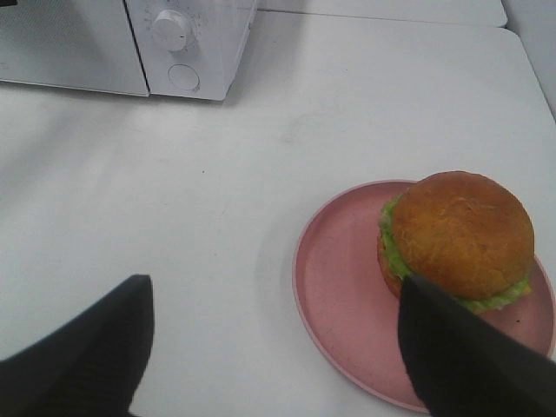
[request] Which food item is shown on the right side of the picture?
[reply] A burger
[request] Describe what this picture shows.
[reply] A burger with lettuce sits on a pink plate on a white surface, with two dark gripper fingers in the foreground and part of a grey appliance with a knob at the top left.
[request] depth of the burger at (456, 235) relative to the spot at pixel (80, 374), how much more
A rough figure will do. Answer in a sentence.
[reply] With the spot at pixel (80, 374) set to zero depth, the burger at (456, 235) sits at 229 millimetres.
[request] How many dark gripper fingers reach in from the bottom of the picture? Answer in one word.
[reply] Two
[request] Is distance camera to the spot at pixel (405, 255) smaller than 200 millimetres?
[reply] no
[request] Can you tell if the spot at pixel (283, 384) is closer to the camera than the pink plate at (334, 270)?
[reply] yes
